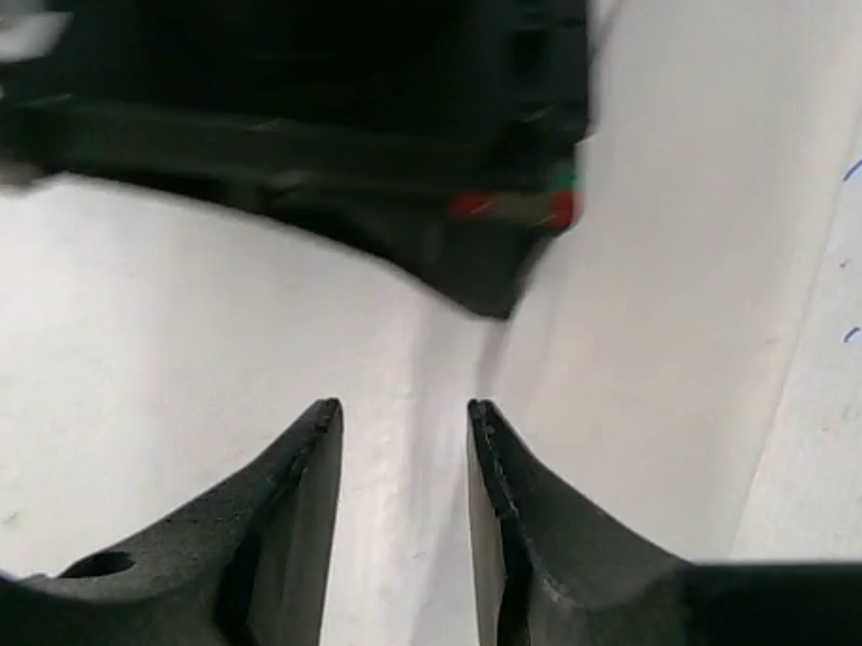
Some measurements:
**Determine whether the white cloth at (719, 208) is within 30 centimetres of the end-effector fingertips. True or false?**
True.

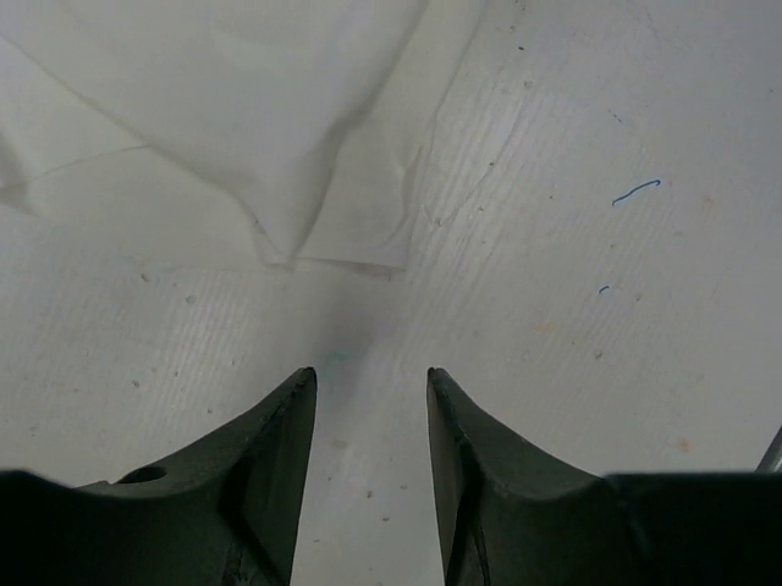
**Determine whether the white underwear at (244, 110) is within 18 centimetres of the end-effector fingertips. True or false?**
True.

